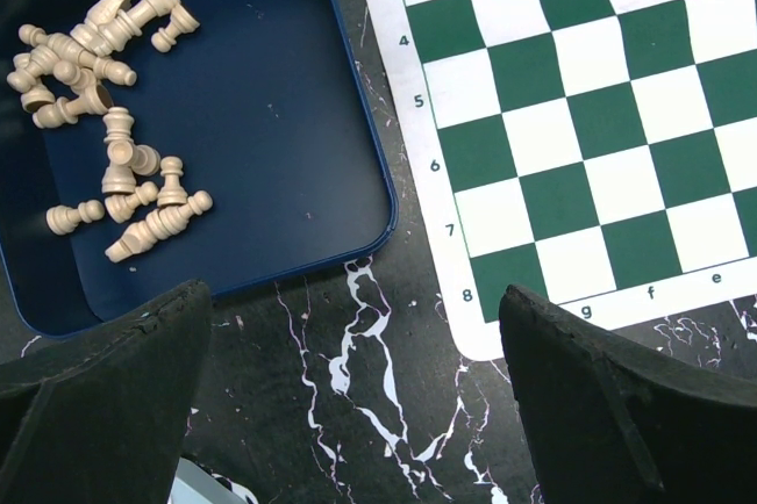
(1) Which one is closer to the fingertips here, the board at pixel 629,83 or the blue tray at pixel 245,103?
Solution: the blue tray
(2) Check whether the pawn at pixel 64,217 sits less than 10 centimetres away from the jaw tips. Yes or no?
Solution: no
